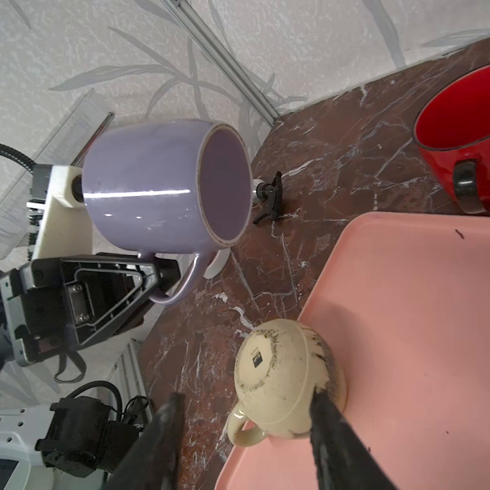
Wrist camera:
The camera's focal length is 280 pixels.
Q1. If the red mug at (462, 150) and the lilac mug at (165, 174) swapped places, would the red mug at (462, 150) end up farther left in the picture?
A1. yes

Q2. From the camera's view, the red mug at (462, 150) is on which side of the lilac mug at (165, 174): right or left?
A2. right

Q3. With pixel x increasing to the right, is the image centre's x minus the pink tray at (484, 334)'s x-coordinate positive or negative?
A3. negative

